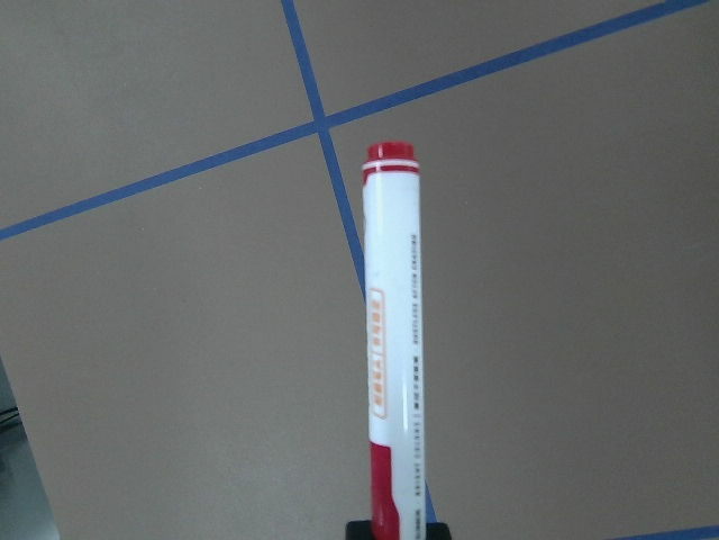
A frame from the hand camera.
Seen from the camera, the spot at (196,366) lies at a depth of 50 cm.
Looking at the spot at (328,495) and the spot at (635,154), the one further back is the spot at (328,495).
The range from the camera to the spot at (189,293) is 49 cm.
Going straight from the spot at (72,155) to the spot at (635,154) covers 49 cm.
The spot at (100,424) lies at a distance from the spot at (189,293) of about 18 cm.
